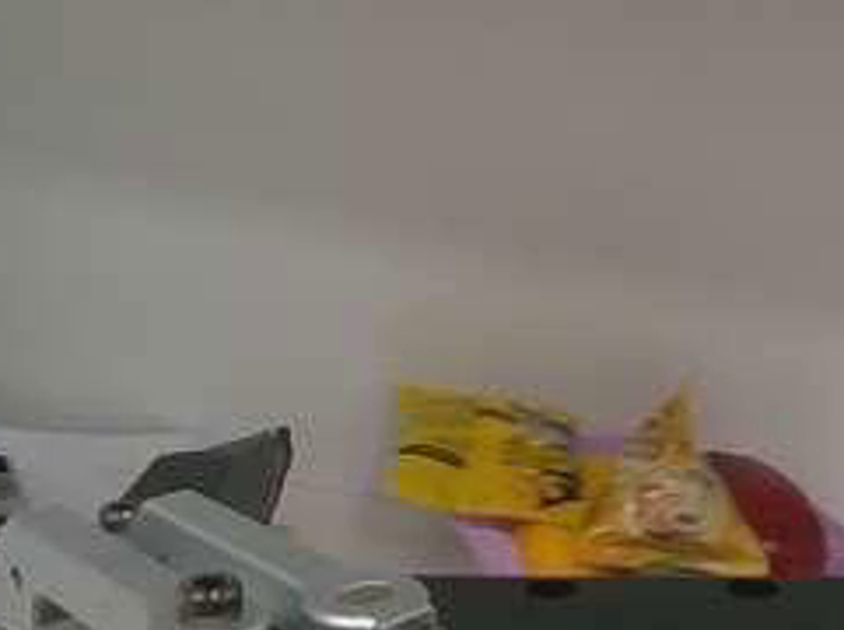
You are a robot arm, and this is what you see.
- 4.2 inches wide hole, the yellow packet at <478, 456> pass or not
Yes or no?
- yes
